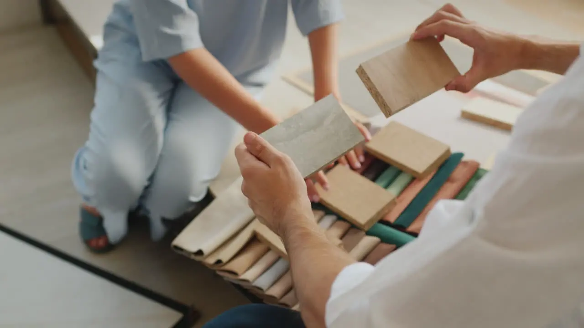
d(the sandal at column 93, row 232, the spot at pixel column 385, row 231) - 57 cm.
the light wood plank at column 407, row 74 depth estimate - 104 cm.
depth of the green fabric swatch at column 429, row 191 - 121 cm.
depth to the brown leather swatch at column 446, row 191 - 121 cm.
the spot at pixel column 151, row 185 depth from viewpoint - 133 cm.
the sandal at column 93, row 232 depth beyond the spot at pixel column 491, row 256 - 68 cm.
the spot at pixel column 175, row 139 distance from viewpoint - 129 cm.
